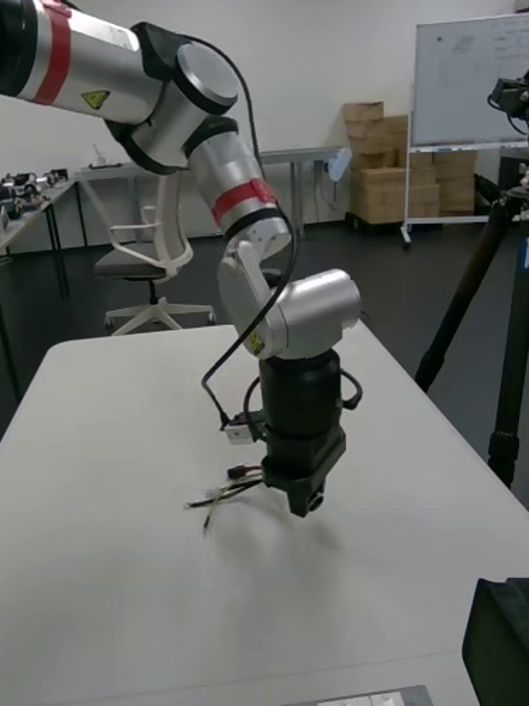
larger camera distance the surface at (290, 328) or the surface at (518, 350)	surface at (518, 350)
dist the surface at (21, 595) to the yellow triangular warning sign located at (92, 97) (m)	0.540
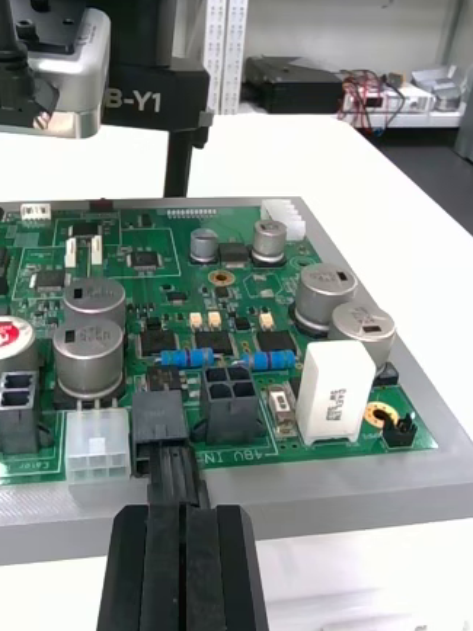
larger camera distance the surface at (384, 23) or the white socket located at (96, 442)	surface at (384, 23)
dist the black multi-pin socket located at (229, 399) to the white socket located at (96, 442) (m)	0.032
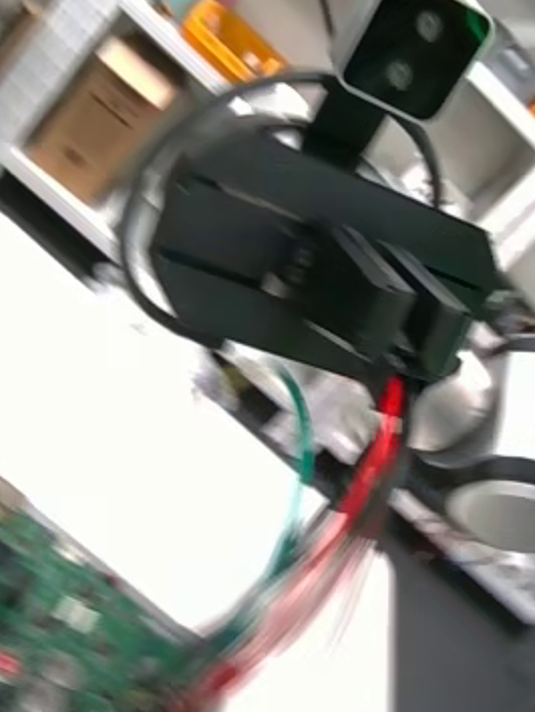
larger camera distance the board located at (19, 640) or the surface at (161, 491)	surface at (161, 491)
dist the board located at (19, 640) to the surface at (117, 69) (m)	2.358
